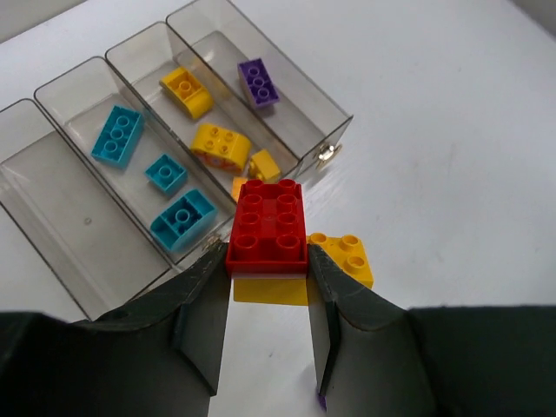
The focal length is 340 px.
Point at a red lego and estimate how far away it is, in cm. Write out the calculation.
Pixel: (267, 245)
Endpoints: (232, 229), (304, 228)
Size in the image = sqrt((304 - 232)^2 + (229 - 228)^2) = 72 px
True size: about 3.0 cm
Distance = focal length * true size / size in the image = 340 * 3.0 / 72 = 14.2 cm
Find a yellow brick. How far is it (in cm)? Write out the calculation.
Pixel: (180, 82)
Endpoints: (171, 73), (204, 112)
Size in the image = sqrt((204 - 171)^2 + (112 - 73)^2) = 51 px
True size: about 5.7 cm
Distance = focal length * true size / size in the image = 340 * 5.7 / 51 = 38.0 cm
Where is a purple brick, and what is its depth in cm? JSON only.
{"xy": [257, 86], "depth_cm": 40.6}
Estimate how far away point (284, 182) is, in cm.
17.5
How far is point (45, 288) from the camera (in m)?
0.335
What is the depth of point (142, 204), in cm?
37.0
